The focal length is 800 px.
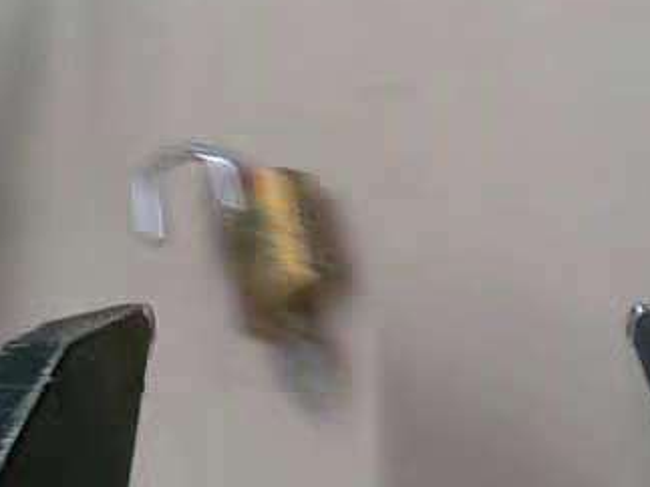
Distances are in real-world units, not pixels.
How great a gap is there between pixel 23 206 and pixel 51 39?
0.158 feet

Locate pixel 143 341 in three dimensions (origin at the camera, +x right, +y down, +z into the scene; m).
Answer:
(-0.022, 0.012, 0.098)

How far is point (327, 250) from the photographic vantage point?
143mm

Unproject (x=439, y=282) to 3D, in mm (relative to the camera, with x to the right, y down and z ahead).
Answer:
(18, 6, 127)

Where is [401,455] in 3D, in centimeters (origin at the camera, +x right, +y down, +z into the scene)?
(1.2, 3.4, 12.4)

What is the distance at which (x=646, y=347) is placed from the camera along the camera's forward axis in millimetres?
96

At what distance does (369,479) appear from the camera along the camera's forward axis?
0.128m

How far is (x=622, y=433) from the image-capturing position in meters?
0.100

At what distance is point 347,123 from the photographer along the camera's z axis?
0.479 ft

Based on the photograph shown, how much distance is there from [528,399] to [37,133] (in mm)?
163

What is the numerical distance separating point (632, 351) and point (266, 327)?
0.220 ft

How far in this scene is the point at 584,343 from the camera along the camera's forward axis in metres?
0.108

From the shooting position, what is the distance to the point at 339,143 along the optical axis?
14.6 cm

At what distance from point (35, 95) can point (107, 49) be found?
0.035 metres

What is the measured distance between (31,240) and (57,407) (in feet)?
0.498

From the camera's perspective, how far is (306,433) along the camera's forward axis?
0.138 m

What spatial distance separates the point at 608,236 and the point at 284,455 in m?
0.067

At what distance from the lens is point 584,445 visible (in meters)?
0.103
